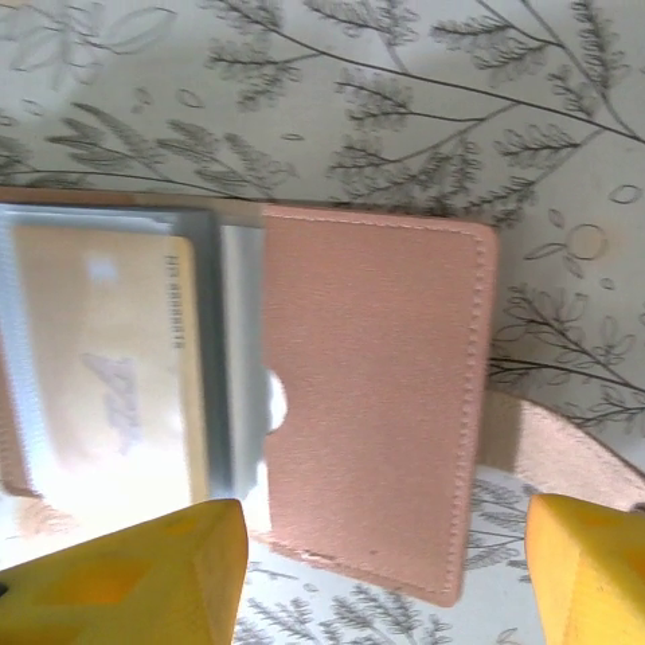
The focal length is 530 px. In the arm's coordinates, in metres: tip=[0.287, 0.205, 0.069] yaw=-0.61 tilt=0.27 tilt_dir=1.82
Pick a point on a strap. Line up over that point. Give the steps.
Strap: at (575, 460)
Spot straight below the gripper: (416, 425)
Offset right in the picture ≈ 0.040 m
Offset up in the picture ≈ -0.011 m
Picture right, in the arm's axes = (cos(yaw), sin(yaw)) = (cos(-0.61), sin(-0.61)) = (0.820, -0.573)
Picture up, in the arm's axes = (-sin(yaw), cos(yaw)) = (0.573, 0.820)
Move = offset right × picture right + offset up × picture up = 0.040 × (0.820, -0.573) + (-0.011) × (0.573, 0.820) = (0.026, -0.032) m
Goal = tip + move = (0.287, 0.205) + (0.026, -0.032) = (0.313, 0.173) m
Length of the move = √(0.026² + (-0.032)²) = 0.041 m
Lined up to begin with (within 0.02 m)? 0.041 ≥ 0.02, so no
